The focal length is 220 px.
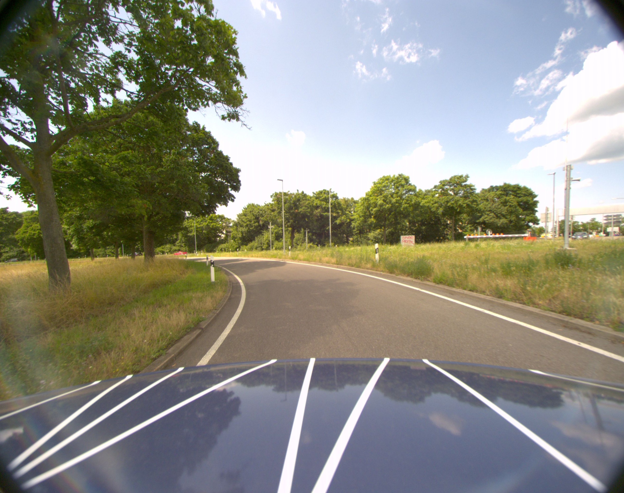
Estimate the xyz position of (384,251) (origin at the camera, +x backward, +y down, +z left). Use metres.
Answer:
(-20.68, 0.20, -6.76)

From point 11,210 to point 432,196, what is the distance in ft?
332

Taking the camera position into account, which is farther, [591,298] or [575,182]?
[575,182]

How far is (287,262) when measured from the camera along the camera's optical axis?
20.2 metres

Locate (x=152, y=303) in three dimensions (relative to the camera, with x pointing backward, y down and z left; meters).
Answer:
(-6.42, 1.59, 4.72)

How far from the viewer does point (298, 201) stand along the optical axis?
27.0 metres

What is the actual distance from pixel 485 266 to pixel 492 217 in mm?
42709

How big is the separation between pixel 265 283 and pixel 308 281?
1980 millimetres

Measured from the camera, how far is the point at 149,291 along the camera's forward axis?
25.2 feet

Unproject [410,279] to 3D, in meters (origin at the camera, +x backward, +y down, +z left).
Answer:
(-8.09, 1.13, -3.58)

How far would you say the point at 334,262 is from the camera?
1469 centimetres

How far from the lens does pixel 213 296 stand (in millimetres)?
7049

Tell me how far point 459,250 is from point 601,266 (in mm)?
13838

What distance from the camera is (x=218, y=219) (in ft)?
222

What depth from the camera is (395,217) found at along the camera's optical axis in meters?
37.7

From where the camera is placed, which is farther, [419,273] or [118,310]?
[419,273]

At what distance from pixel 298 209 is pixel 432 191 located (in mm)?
33275

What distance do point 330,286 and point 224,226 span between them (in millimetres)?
58664

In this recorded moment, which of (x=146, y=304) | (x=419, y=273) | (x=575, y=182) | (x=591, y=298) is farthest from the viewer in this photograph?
(x=575, y=182)

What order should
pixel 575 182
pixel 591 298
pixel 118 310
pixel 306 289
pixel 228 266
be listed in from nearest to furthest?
1. pixel 591 298
2. pixel 118 310
3. pixel 306 289
4. pixel 575 182
5. pixel 228 266

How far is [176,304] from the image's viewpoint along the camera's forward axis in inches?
251

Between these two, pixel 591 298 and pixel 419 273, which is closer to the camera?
pixel 591 298

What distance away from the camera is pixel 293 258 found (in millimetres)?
20129
